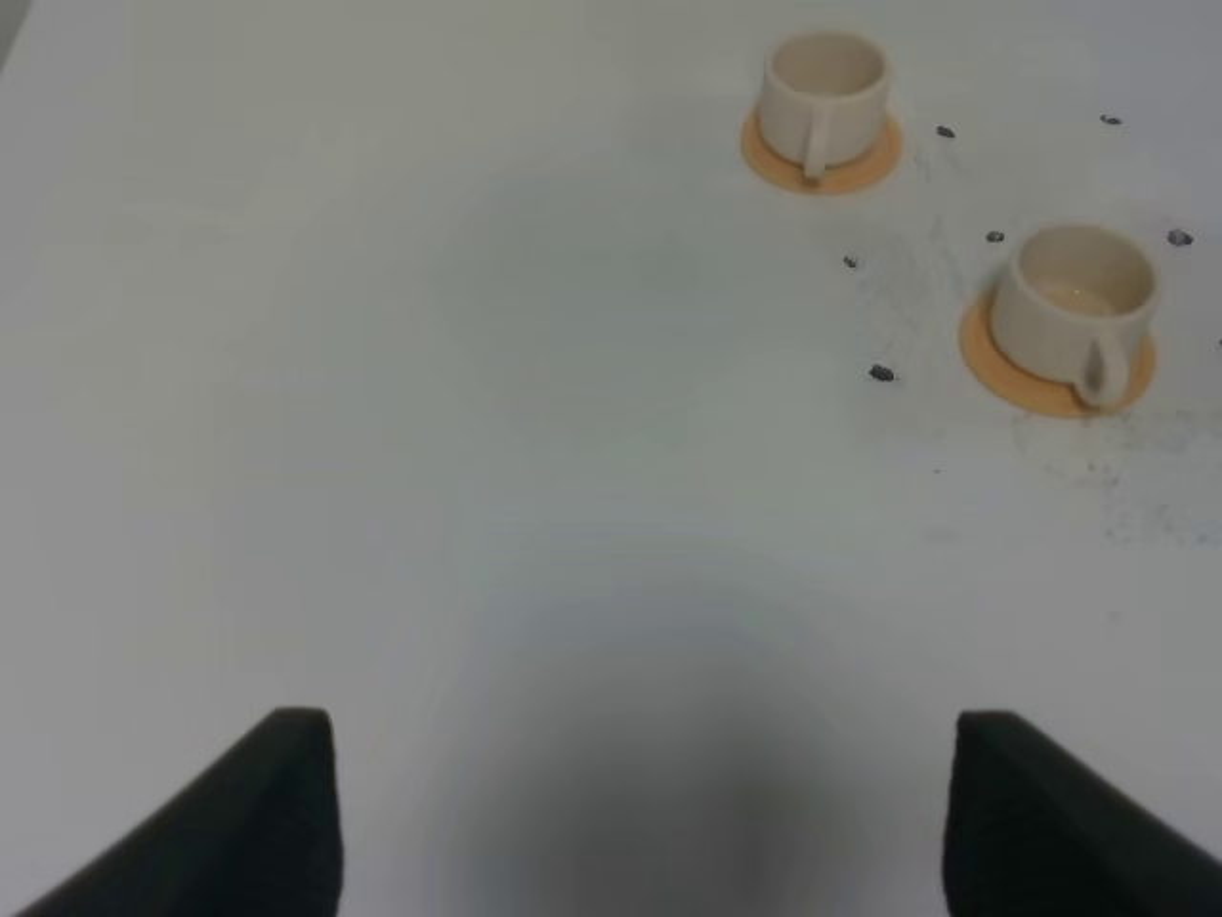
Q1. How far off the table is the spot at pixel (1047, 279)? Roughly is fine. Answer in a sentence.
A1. Relative to the table, the height of the spot at pixel (1047, 279) is 2 centimetres.

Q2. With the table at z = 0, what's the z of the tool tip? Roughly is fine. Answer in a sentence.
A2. The tool tip's height over the table is 23 centimetres.

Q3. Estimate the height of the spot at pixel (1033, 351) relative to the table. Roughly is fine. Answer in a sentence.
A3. Relative to the table, the height of the spot at pixel (1033, 351) is 2 centimetres.

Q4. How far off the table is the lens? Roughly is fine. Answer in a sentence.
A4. The camera is 34 centimetres above the table.

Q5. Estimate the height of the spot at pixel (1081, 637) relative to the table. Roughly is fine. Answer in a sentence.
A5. Relative to the table, the height of the spot at pixel (1081, 637) is 0 centimetres.

